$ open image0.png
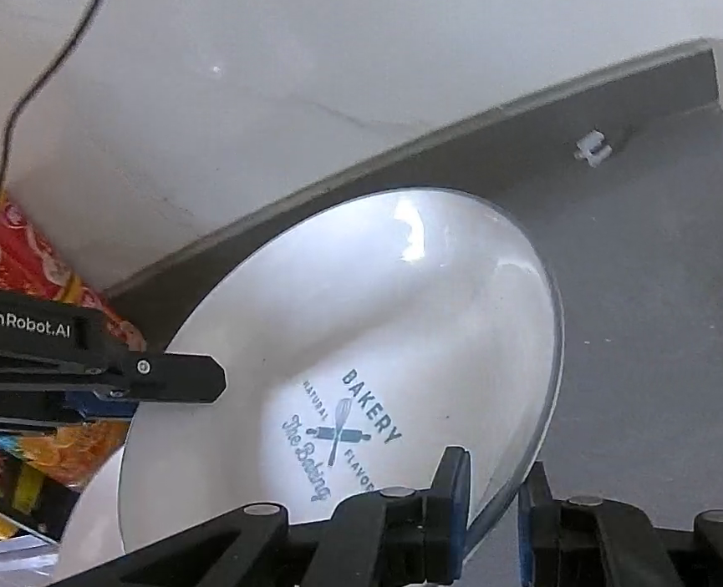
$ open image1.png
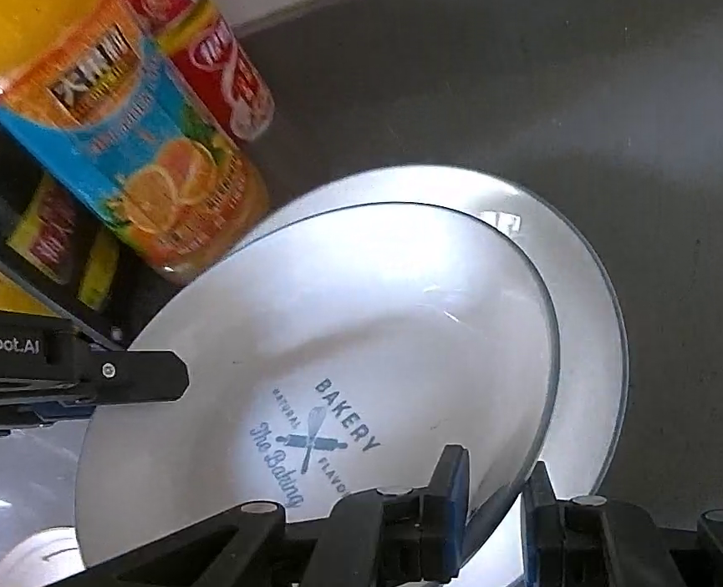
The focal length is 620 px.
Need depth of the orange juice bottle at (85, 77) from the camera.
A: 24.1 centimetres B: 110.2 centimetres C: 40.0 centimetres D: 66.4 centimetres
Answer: A
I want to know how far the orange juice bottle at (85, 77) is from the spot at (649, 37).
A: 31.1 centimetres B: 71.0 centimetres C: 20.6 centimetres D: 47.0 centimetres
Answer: A
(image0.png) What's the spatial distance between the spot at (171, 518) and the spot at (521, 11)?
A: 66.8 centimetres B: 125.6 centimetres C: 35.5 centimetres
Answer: C
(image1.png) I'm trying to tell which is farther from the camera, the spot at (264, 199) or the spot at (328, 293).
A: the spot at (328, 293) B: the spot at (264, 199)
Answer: B
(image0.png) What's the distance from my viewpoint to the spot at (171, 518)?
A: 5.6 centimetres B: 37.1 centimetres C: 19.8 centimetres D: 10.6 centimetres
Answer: C
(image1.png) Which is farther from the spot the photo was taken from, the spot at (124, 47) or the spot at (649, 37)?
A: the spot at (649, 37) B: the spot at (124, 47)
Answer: A
